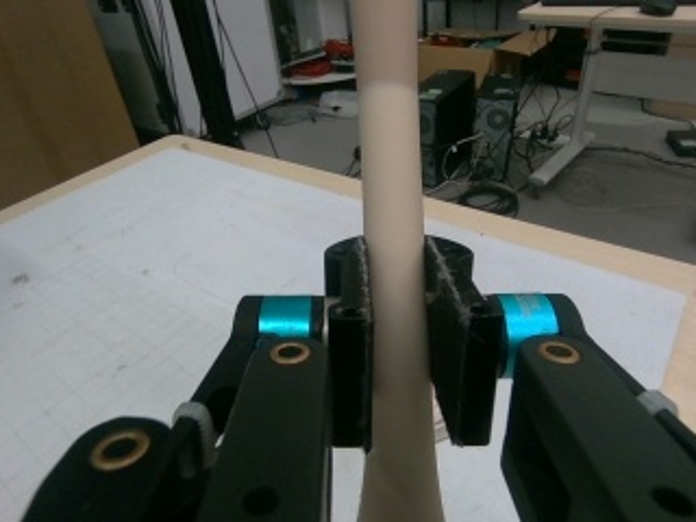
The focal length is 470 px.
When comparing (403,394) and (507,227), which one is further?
(507,227)

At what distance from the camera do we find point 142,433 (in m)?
0.058

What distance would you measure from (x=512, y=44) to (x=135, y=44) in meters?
1.889

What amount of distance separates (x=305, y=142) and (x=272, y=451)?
2.551 m

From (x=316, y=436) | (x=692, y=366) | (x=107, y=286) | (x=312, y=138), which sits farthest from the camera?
(x=312, y=138)

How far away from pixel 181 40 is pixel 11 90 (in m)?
0.724

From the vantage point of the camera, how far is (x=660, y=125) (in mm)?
2141

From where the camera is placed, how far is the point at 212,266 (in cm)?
53.2

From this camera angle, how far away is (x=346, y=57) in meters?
3.054

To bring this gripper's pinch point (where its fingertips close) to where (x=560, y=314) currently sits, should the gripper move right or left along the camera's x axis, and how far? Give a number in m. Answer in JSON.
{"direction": "right", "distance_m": 0.028}

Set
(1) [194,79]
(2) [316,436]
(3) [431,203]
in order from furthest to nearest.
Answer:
1. (1) [194,79]
2. (3) [431,203]
3. (2) [316,436]

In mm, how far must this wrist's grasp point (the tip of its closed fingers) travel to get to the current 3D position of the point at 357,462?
250

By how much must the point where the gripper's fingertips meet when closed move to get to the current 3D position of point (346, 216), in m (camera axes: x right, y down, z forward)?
(-0.010, -0.062, 0.474)

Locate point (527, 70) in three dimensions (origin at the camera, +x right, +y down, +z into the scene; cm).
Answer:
(96.8, -102.8, 254.4)

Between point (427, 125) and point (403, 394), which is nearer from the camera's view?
point (403, 394)

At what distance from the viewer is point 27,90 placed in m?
1.751

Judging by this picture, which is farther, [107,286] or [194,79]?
[194,79]

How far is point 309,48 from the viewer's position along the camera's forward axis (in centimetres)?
320.2

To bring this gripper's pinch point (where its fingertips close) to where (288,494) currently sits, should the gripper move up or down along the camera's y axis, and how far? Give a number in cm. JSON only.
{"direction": "down", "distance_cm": 1.7}

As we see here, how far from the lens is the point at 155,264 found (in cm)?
54.8

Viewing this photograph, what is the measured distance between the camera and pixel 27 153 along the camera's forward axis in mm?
1816

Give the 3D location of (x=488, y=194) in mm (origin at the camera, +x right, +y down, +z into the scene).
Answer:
(538, -255, 1815)

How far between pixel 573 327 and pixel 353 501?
26.9 cm

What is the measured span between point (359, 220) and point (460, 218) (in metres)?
0.118

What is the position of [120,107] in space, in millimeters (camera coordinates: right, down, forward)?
(-988, -667, 2040)

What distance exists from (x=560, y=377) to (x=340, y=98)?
2.993 m

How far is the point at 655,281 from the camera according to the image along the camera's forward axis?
437 millimetres
